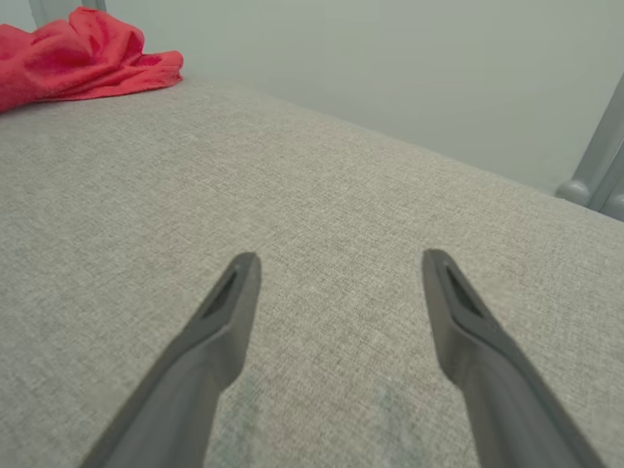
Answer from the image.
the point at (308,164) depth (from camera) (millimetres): 260
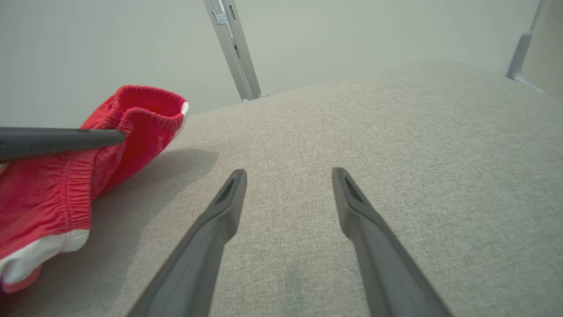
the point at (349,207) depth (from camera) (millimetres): 84
